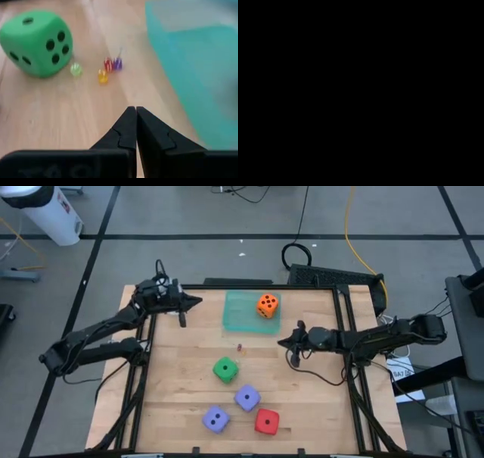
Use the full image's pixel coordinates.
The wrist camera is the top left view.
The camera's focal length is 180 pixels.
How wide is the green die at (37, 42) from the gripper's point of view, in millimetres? 104 millimeters
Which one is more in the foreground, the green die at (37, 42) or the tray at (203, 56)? the green die
